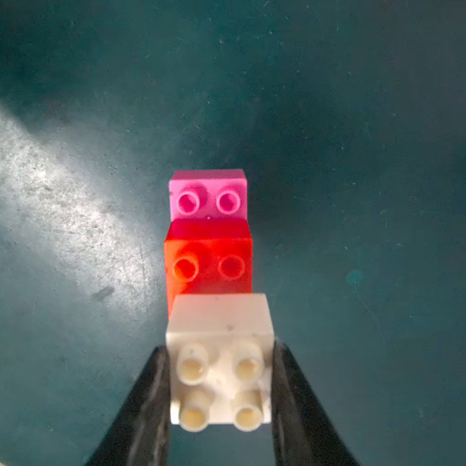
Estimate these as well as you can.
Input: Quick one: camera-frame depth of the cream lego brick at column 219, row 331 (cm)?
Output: It's about 8.7 cm away.
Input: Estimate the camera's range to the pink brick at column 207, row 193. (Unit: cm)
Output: It's about 12.0 cm away.
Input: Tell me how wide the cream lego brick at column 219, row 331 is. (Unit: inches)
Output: I'd estimate 1.1 in.
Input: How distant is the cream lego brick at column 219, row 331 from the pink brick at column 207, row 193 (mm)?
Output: That's roughly 49 mm.
